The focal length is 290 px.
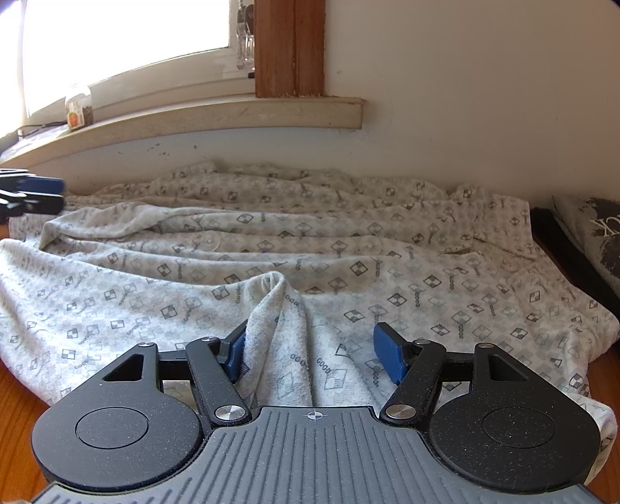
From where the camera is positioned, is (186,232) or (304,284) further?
(186,232)

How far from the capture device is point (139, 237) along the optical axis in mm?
220

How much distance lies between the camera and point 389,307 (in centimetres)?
16.6

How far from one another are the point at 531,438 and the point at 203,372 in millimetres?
83

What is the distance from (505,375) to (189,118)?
290 mm

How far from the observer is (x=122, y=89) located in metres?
0.31

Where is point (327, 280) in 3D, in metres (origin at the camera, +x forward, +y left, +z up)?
(0.185, -0.007, -0.015)

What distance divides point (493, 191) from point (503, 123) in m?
0.08

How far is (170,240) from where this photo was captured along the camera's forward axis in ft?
0.70

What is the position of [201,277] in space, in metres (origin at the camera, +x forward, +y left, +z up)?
(0.183, 0.077, -0.014)

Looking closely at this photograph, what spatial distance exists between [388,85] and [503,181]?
174mm

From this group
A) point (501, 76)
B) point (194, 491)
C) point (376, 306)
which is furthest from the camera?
point (501, 76)

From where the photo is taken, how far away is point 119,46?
0.29 metres

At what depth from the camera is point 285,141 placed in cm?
27.3

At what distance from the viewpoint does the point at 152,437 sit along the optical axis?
4.3 cm

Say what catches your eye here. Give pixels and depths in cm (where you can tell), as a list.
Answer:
- dark printed garment [596,240]
- patterned white garment [388,248]: 21.3 cm
- wooden bench [15,396]
- window sill [217,116]

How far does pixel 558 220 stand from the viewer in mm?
250

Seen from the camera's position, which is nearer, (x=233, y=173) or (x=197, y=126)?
(x=197, y=126)
